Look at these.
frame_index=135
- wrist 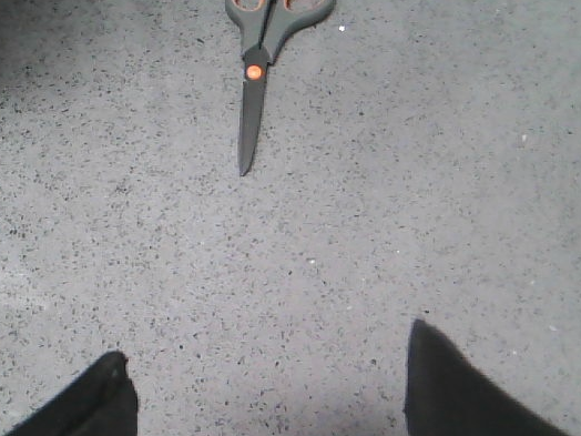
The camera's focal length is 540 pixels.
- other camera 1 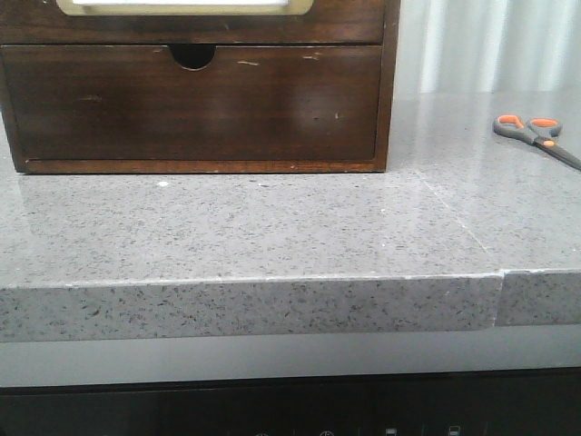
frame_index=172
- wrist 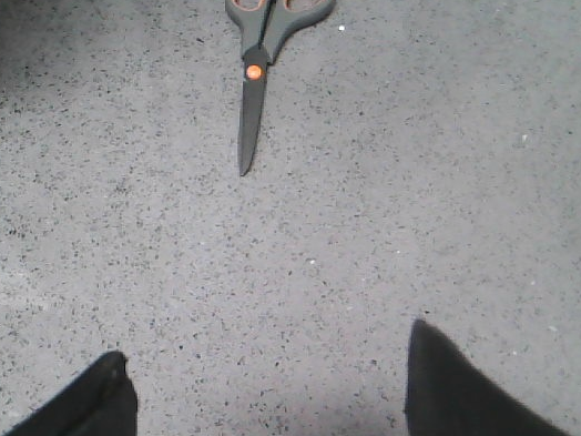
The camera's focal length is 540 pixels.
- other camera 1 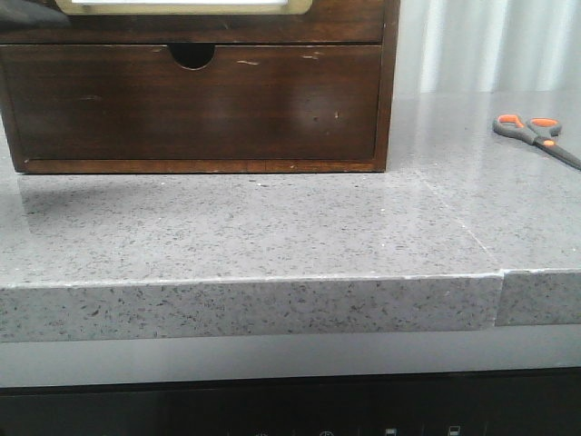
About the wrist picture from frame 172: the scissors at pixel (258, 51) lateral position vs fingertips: left 0.3 inches
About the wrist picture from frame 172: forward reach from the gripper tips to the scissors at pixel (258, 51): 11.9 inches
